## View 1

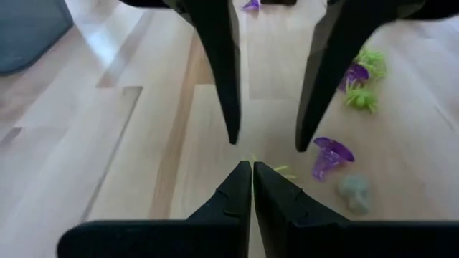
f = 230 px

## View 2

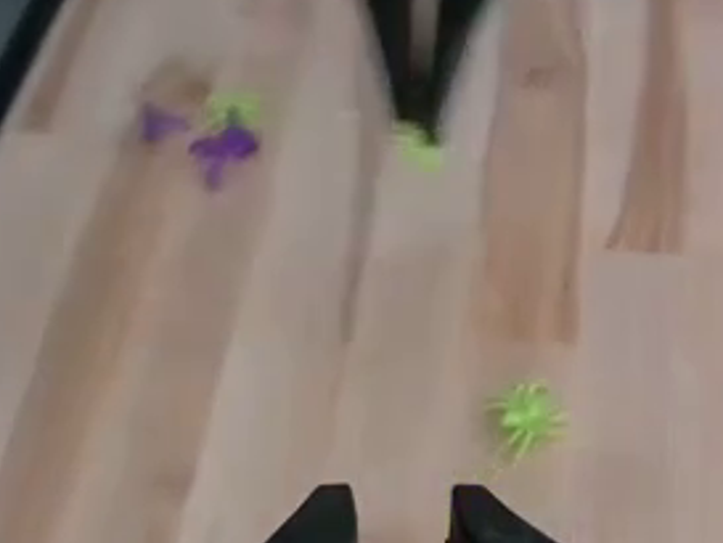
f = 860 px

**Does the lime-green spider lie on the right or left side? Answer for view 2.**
right

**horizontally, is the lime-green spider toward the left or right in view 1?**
right

